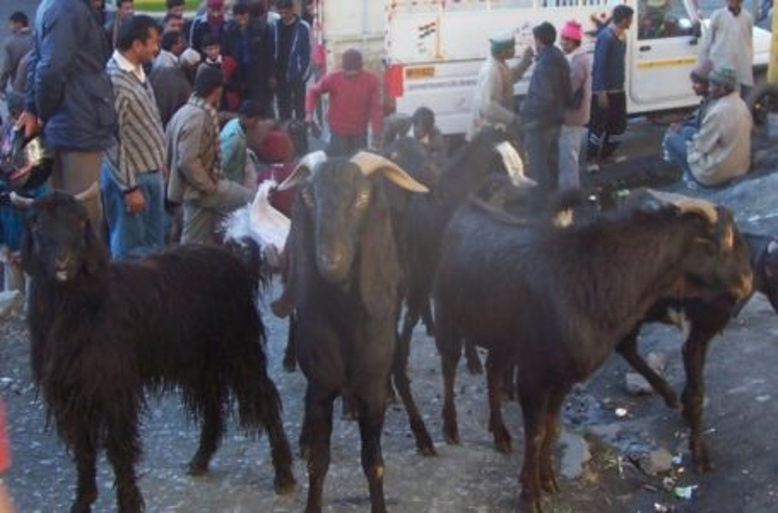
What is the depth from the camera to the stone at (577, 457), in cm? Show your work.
Edge pixels: (572, 431), (573, 479)
Actual span across the view ≈ 27.8 cm
Span in the image = √((573 - 572)² + (479 - 431)²) = 48 px
Focal length ≈ 1180 px
Distance = focal length · actual span / span in the image = 1180 · 27.8 / 48 = 683.4 cm
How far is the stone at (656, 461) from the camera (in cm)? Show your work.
Edge pixels: (640, 461), (672, 461)
Actual span across the view ≈ 18.4 cm
Span in the image = 672 - 640 = 32 px
Distance = focal length · actual span / span in the image = 1180 · 18.4 / 32 = 678.5 cm
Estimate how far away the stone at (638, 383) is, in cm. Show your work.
Edge pixels: (624, 386), (651, 386)
Actual span across the view ≈ 18.2 cm
Span in the image = 651 - 624 = 27 px
Distance = focal length · actual span / span in the image = 1180 · 18.2 / 27 = 795.4 cm
